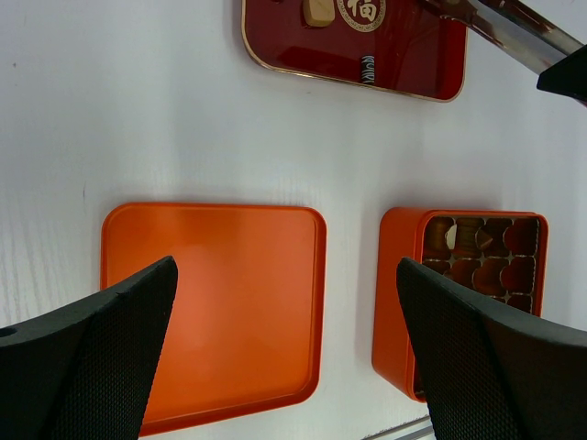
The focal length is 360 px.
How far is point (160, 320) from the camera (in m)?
0.130
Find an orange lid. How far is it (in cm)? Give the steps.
Pixel: (241, 352)
Opposite edges: (213, 205), (213, 420)
Size in the image = 420 − 205 = 215 px
Real size ≈ 18.6 cm
Distance = focal length × real size / size in the image = 360 × 18.6 / 215 = 31.1 cm
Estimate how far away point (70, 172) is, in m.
0.255
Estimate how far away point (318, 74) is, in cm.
31.3
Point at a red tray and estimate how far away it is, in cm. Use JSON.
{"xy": [418, 49], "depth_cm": 36.9}
